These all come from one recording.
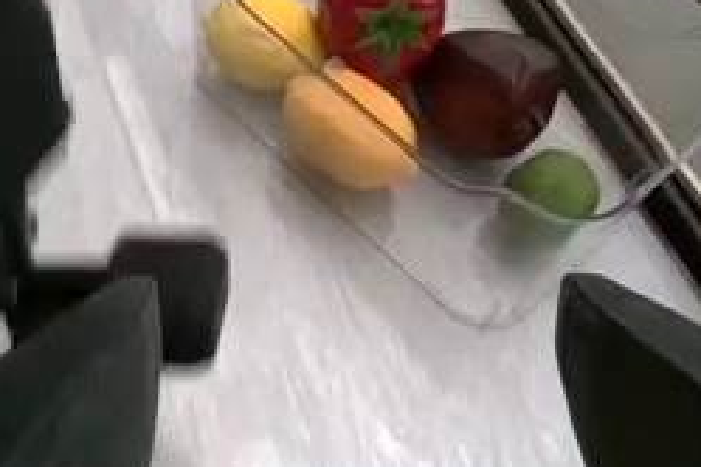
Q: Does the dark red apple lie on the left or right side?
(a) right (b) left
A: (a) right
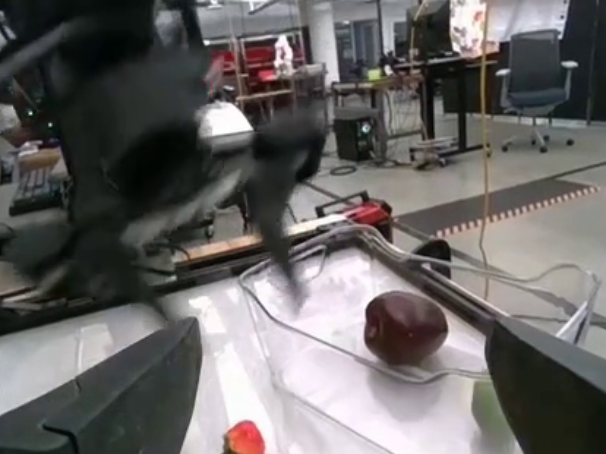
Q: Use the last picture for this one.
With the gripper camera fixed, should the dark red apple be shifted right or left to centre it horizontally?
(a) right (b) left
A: (b) left
